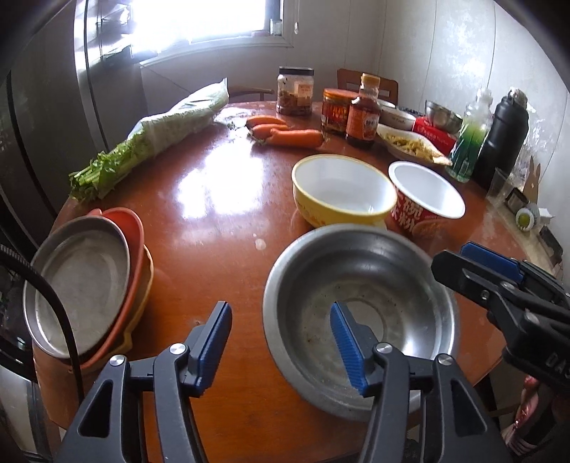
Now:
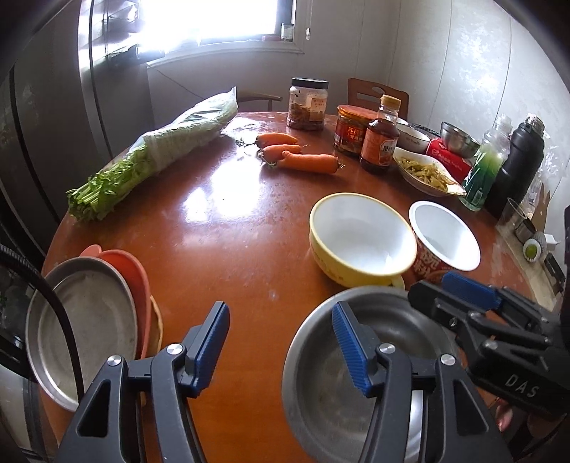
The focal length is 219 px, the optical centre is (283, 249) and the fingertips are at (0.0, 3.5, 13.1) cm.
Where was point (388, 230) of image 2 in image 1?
[368, 184]
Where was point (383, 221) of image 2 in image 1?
[363, 178]
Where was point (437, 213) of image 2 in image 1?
[419, 173]
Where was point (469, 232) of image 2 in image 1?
[452, 188]
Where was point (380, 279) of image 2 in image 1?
[360, 218]
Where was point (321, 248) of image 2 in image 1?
[303, 195]
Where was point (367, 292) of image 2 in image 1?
[347, 229]
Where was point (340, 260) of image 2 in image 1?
[320, 203]
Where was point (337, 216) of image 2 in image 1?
[320, 176]
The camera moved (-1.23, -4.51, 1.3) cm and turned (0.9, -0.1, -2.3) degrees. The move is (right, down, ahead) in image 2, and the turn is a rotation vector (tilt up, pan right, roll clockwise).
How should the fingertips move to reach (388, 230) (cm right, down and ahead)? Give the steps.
In image 1: (368, 184)
Lens distortion: too large to triangulate
Depth by eye ≈ 22.8 cm
Right of the camera ≈ 12.0 cm
Down from the camera ≈ -2.2 cm
Offset = (right, down, depth) - fingertips = (12.0, -2.2, 22.8) - (0.0, 3.5, 13.1) = (12.0, -5.7, 9.7) cm
If I closed now, would that point be between the fingertips? no
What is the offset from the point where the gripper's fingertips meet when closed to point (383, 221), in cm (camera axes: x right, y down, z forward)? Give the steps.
In image 1: (363, 178)
Lens distortion: too large to triangulate
Depth by eye ≈ 23.2 cm
Right of the camera ≈ 11.6 cm
Down from the camera ≈ -3.2 cm
Offset = (right, down, depth) - fingertips = (11.6, -3.2, 23.2) - (0.0, 3.5, 13.1) = (11.6, -6.7, 10.1) cm
If I closed now, would that point be between the fingertips? no
